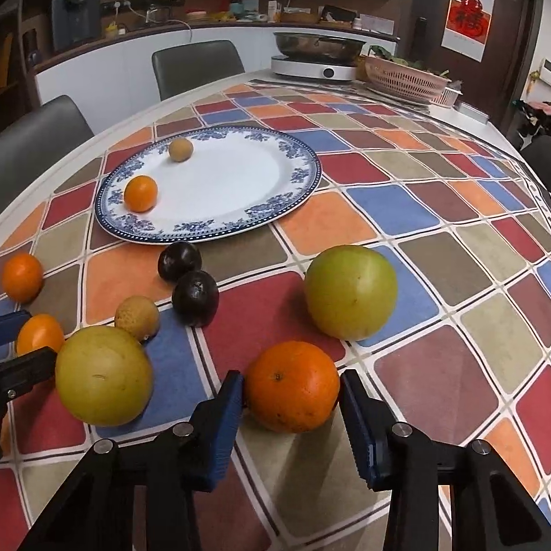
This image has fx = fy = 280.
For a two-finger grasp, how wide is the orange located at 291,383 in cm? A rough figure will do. 4
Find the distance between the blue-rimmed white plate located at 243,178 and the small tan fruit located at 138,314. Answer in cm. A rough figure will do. 17
